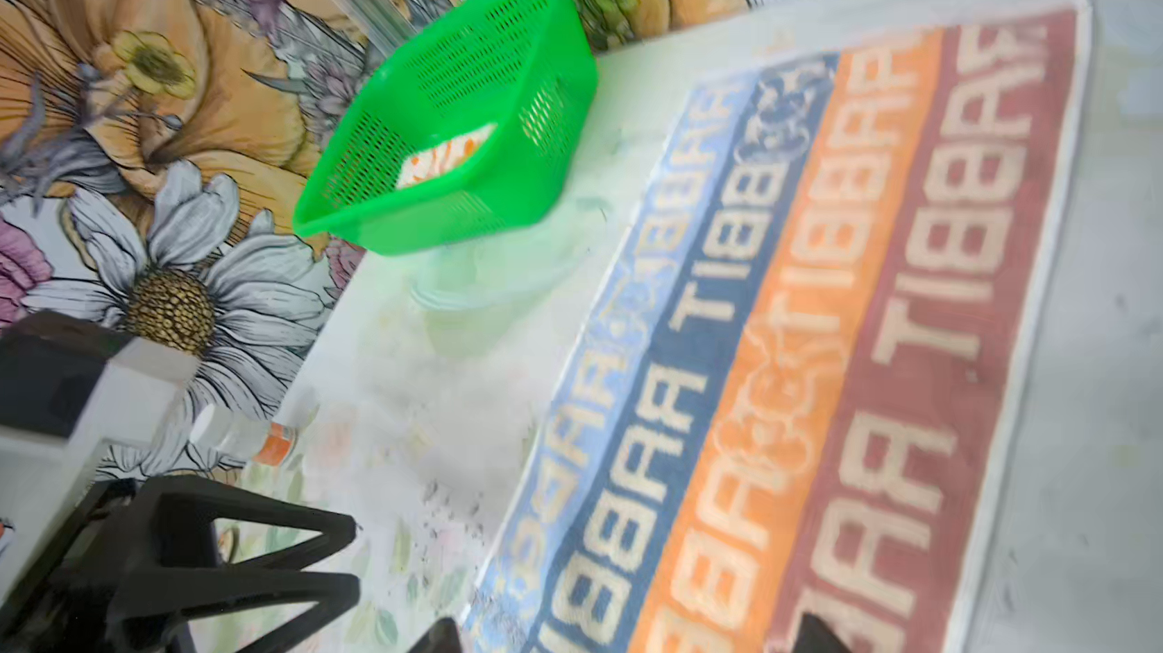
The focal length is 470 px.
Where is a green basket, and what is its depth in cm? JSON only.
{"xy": [498, 63], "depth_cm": 54.9}
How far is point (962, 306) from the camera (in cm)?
22.6
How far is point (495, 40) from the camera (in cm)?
52.7
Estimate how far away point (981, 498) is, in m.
0.194
